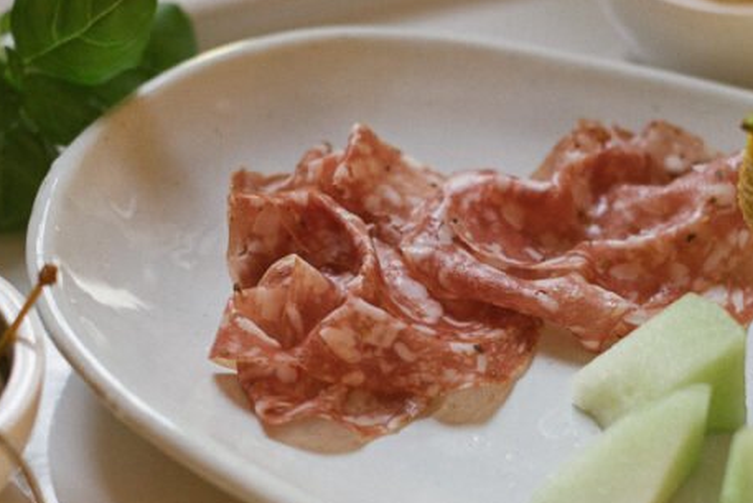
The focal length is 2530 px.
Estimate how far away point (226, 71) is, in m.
0.610
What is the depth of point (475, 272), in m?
0.563
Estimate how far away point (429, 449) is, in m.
0.539
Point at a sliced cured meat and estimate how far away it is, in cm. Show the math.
Pixel: (463, 264)
Endpoints: (226, 315), (737, 213)
Apparent size = √((737 − 226)² + (315 − 213)²) = 521 px
Physical size ≈ 11.8 cm
Depth = focal length × physical size / apparent size = 2530 × 11.8 / 521 = 57.3 cm
